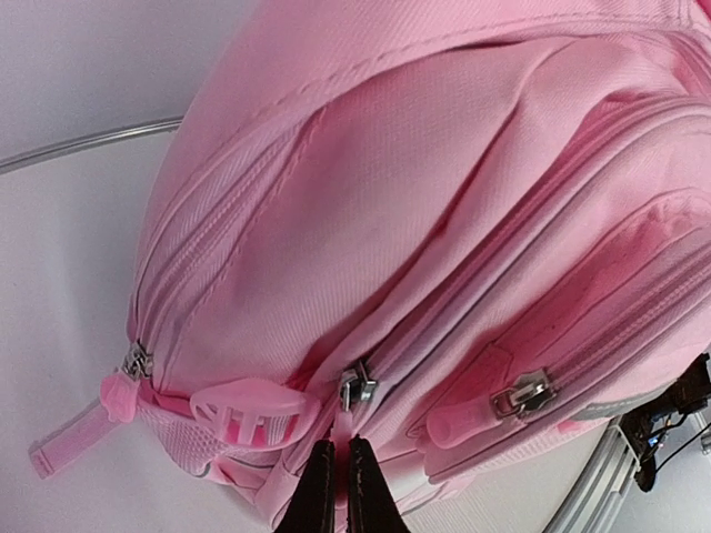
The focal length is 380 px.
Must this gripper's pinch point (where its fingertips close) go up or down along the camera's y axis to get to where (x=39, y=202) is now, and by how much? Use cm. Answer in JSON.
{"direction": "up", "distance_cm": 11.9}

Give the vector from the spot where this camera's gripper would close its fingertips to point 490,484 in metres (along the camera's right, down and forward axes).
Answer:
(0.162, 0.202, 0.259)

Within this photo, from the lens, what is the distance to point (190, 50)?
43.1 cm

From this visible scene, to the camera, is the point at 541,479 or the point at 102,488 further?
the point at 541,479

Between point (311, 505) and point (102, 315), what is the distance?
34.1cm

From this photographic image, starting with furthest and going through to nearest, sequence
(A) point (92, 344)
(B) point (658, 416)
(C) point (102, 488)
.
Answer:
(B) point (658, 416) > (A) point (92, 344) > (C) point (102, 488)

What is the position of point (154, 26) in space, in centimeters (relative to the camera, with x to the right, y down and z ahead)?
(-23.9, -29.1, 36.9)

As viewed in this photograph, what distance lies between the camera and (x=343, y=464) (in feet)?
0.260

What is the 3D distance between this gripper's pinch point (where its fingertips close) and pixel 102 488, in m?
0.283

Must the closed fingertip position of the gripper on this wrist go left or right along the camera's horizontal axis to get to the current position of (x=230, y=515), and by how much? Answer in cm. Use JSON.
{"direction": "left", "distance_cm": 9.8}

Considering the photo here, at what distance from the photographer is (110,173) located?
0.402m

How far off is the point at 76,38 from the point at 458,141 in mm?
477

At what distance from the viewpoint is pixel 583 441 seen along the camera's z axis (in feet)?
1.400

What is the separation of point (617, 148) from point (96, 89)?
1.771ft

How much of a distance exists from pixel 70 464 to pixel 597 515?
610 millimetres

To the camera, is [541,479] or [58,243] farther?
[541,479]

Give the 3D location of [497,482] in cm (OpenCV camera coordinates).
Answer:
(17.2, 25.4, 35.6)

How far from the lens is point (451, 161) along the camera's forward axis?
8.4cm

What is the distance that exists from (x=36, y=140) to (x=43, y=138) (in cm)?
1.2

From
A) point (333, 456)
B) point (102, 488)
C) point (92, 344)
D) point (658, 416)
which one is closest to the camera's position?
point (333, 456)

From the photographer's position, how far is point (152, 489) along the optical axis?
0.248 m

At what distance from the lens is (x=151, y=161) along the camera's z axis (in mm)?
436

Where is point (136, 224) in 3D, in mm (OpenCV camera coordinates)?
(-236, -39, 379)

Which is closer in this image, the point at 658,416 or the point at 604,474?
the point at 604,474

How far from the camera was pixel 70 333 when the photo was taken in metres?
0.290

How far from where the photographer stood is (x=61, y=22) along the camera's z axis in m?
0.286

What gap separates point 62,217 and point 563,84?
465 millimetres
